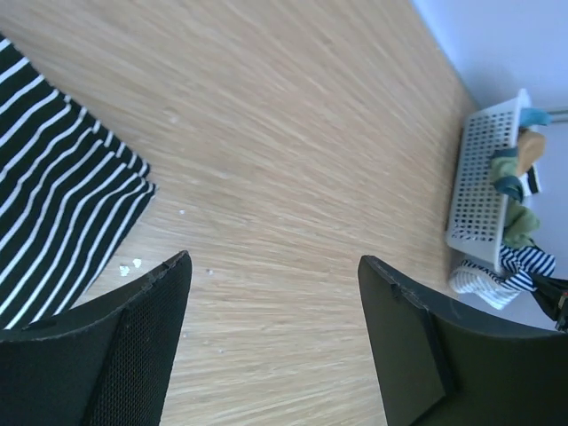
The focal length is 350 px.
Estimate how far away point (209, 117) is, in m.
0.289
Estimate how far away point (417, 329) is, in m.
0.086
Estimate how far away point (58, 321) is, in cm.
7.4
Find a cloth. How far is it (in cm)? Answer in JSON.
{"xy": [75, 190], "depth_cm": 20.8}
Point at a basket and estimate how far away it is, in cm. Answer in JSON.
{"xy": [474, 232], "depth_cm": 64.2}
